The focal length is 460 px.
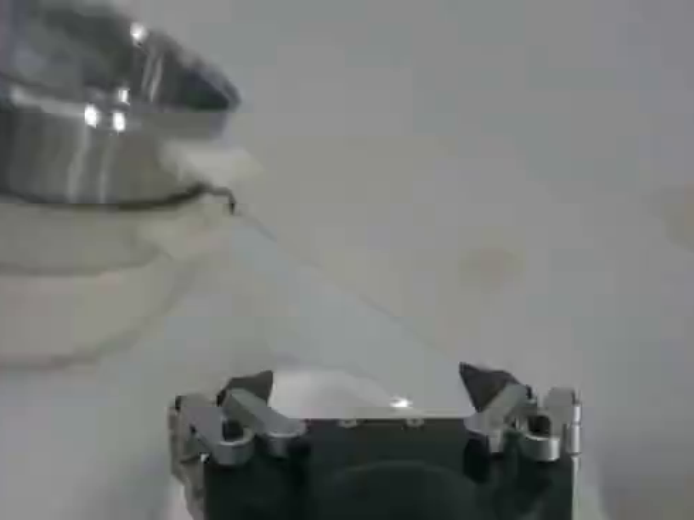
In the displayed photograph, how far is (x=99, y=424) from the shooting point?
330 millimetres

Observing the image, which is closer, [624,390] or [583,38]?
[583,38]

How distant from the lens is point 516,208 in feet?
1.868

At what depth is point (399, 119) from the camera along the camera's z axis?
23.26 inches

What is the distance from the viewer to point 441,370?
636mm

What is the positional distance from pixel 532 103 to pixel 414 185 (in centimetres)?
16.7

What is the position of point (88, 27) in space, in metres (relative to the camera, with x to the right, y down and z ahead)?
(-0.240, -0.216, 0.426)

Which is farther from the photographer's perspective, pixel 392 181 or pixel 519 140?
pixel 392 181

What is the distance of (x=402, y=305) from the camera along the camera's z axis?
657 mm

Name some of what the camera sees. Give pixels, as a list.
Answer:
- steamer (48, 115)

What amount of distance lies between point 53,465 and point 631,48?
63.5 cm

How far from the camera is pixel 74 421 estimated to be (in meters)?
0.321

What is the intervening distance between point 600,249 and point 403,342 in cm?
27.4

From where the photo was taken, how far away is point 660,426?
588mm

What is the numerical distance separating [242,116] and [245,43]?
97 millimetres

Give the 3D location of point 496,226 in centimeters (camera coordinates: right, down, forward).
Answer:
(18.9, -4.2, 58.3)

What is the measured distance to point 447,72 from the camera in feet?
1.825
